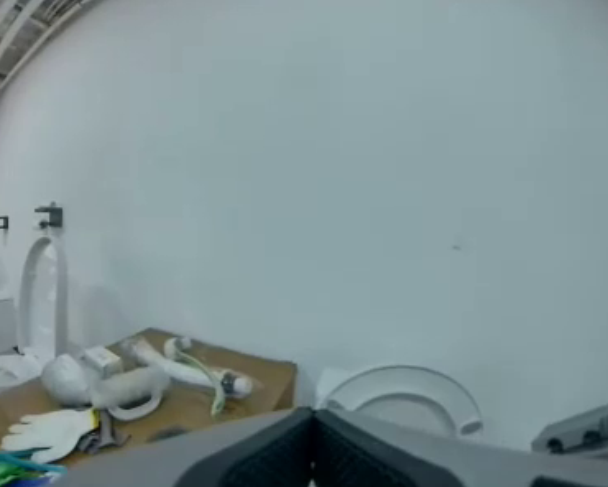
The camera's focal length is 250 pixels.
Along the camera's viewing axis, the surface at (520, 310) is 20 inches out.
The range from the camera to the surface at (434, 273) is 23 inches.
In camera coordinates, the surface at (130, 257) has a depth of 33 inches.
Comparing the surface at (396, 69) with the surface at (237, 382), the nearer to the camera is the surface at (237, 382).
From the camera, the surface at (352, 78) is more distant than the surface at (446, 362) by 3 inches.
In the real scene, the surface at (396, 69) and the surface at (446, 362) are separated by 32 inches, point to point.
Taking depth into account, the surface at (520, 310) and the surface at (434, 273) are 11 inches apart.
